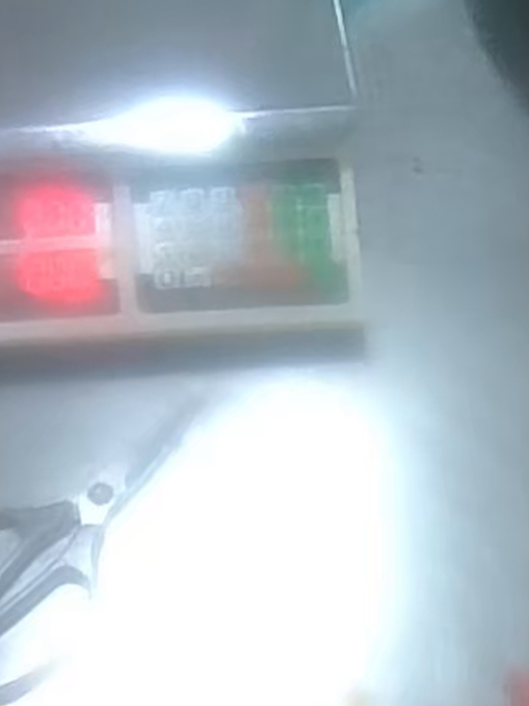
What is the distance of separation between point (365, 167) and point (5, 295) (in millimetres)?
261

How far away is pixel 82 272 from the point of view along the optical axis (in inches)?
22.15

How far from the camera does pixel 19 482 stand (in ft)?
1.803

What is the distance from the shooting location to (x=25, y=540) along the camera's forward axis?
516 millimetres

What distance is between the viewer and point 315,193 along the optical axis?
573mm

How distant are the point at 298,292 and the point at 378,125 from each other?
0.182m

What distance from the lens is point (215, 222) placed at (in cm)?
56.7

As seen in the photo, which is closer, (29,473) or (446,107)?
(29,473)

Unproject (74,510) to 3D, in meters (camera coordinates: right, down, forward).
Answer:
(-0.104, 0.086, 0.524)

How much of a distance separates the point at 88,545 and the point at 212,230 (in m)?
0.193

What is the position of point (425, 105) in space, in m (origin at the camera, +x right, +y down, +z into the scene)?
(0.117, -0.179, 0.715)

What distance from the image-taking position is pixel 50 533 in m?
0.518

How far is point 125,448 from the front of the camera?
0.555 metres

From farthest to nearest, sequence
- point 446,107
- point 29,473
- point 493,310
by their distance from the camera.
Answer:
point 446,107 > point 493,310 > point 29,473

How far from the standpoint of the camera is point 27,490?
21.62 inches

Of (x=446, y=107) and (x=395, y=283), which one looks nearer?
(x=395, y=283)

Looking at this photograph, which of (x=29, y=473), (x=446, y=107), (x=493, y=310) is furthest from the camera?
(x=446, y=107)

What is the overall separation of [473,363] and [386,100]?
22.6 cm

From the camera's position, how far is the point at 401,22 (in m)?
0.775

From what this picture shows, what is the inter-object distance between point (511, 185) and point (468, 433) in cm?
18.9

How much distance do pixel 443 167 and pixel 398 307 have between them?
0.128 metres

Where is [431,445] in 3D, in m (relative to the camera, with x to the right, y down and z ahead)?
(0.101, 0.056, 0.585)
